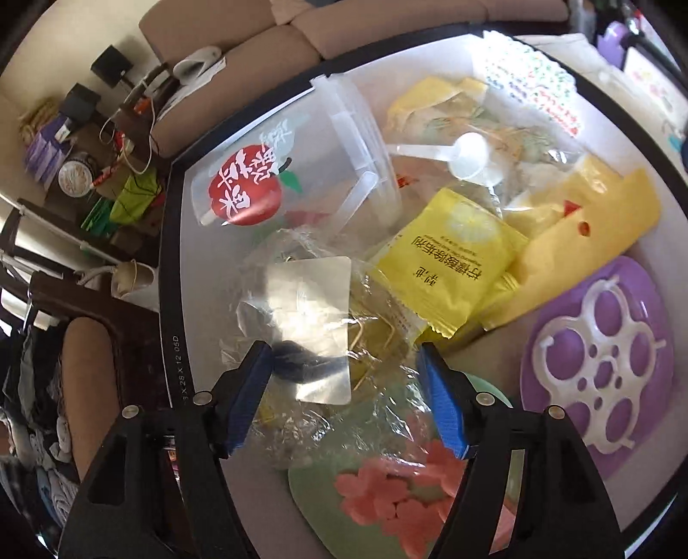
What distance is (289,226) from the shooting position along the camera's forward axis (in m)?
0.14

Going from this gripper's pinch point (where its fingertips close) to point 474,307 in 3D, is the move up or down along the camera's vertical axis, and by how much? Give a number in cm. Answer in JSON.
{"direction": "up", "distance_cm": 2.2}

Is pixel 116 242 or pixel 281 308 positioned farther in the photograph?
pixel 116 242

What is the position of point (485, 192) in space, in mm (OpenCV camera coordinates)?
(79, -46, 125)

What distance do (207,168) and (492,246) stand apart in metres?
0.17

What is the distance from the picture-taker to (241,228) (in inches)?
5.67

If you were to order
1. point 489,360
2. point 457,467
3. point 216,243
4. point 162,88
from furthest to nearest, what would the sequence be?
1. point 162,88
2. point 216,243
3. point 489,360
4. point 457,467

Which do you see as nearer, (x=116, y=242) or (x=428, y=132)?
(x=428, y=132)

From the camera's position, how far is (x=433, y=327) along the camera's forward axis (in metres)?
0.10

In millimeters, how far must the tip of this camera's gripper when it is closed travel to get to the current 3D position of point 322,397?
31

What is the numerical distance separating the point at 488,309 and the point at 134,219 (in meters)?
1.26

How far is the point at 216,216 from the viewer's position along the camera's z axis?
0.14 meters

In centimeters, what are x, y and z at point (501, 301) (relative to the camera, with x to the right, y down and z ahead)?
(7.5, 1.1, 10.7)

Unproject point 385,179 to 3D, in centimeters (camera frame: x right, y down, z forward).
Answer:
(2.1, -4.8, 12.2)

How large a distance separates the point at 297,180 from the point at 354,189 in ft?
0.10

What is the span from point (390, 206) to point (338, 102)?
0.199ft

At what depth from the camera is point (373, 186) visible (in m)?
0.12

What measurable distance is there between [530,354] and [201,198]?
0.677ft

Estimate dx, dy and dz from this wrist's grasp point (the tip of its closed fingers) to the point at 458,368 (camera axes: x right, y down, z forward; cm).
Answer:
(6.6, 1.7, 0.2)

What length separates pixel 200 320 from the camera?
0.13m

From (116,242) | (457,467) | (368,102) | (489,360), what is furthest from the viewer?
(116,242)

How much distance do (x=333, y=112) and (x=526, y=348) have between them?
0.15 metres

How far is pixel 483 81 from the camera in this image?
0.17 metres

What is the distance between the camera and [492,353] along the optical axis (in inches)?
5.01

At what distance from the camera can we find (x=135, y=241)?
3.228 ft

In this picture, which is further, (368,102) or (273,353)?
(368,102)

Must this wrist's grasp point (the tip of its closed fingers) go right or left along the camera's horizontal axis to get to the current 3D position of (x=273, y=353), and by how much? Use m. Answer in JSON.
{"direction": "left", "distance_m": 0.030}
